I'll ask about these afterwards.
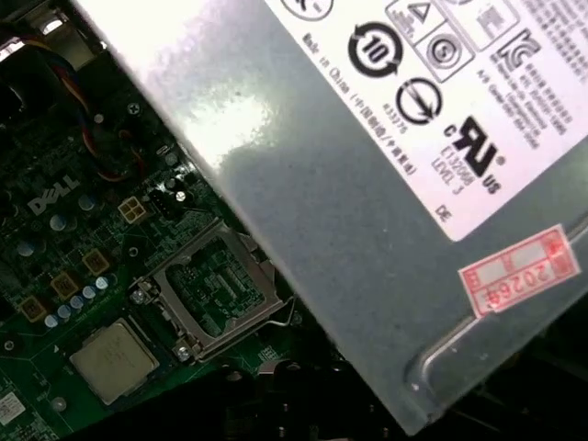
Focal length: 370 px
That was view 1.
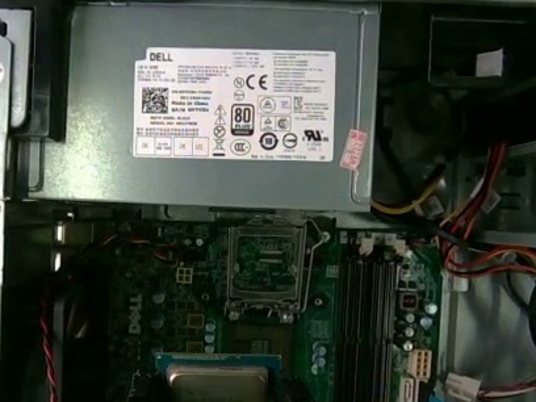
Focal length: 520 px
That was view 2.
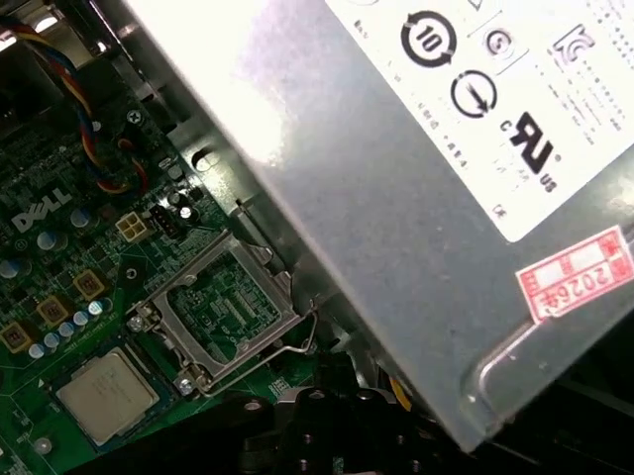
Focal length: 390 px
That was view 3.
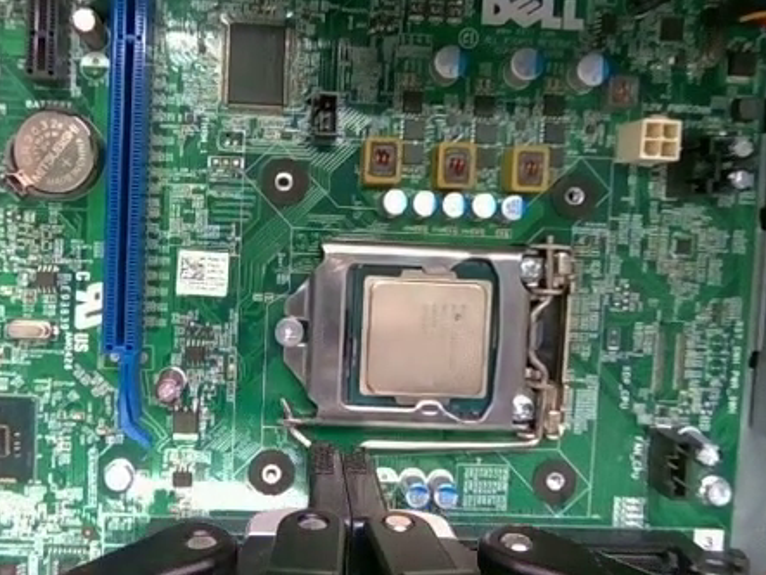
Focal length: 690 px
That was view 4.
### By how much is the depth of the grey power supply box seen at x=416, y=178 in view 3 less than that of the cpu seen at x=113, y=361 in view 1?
13.1 centimetres

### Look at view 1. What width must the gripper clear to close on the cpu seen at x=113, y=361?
3.3 centimetres

